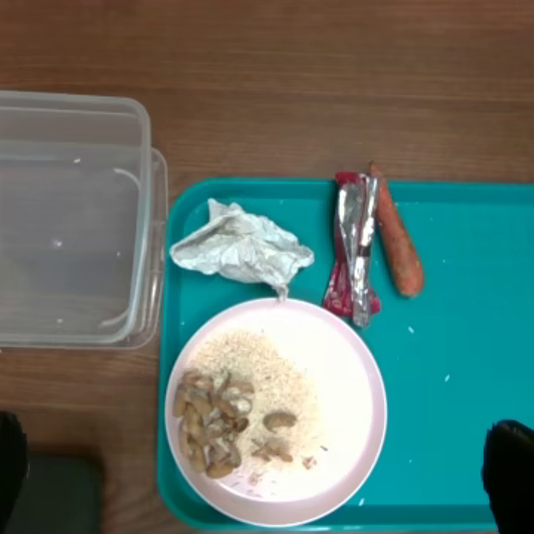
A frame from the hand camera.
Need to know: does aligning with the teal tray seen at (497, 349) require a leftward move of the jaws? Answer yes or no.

No.

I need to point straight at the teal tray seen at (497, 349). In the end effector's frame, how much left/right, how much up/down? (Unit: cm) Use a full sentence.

It's 22.1 centimetres to the right and 18.8 centimetres down in the gripper's frame.

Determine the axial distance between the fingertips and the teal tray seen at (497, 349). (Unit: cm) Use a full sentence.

Ignoring sideways offset, the teal tray seen at (497, 349) is ahead of the fingertips along the tool axis by 29.3 centimetres.

